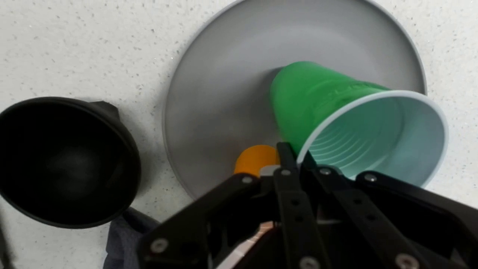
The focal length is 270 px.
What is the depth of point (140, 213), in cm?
31.8
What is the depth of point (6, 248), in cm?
32.9
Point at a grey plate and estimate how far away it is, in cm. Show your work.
Position in the image: (266, 34)
Endpoints: (163, 124), (393, 19)
Span in pixels = sqrt((393 - 163)**2 + (124 - 19)**2) = 253 px
Physical span ~ 23.5 cm
Distance = focal length * physical span / span in pixels = 270 * 23.5 / 253 = 25.1 cm
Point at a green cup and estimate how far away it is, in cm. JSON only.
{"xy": [367, 127], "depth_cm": 20.4}
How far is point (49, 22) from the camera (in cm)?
24.1
